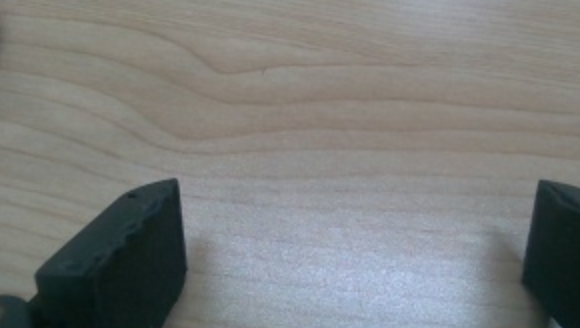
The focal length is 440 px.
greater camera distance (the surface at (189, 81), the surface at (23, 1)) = surface at (23, 1)
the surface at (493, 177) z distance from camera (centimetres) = 11.5
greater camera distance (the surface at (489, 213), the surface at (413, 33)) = surface at (413, 33)
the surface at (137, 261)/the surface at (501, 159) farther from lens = surface at (501, 159)
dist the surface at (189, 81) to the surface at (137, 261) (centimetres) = 7.5
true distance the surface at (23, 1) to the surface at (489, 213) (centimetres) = 16.6
